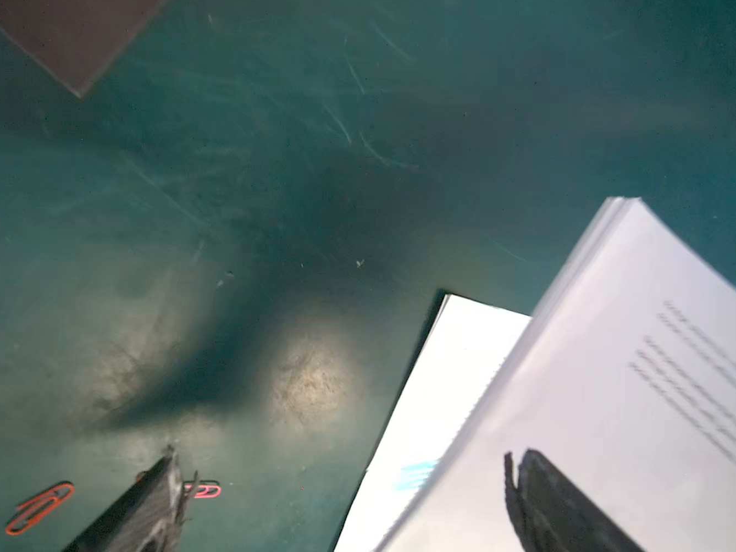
TCP approach distance the red paperclip at [54, 495]: 4.1 cm
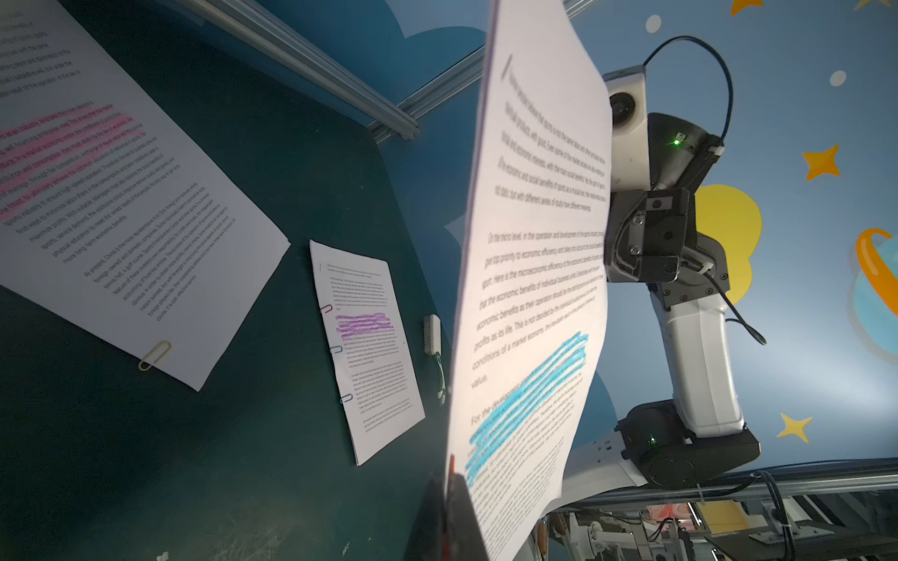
TCP approach distance the yellow paperclip at [141, 363]: 13.5 cm
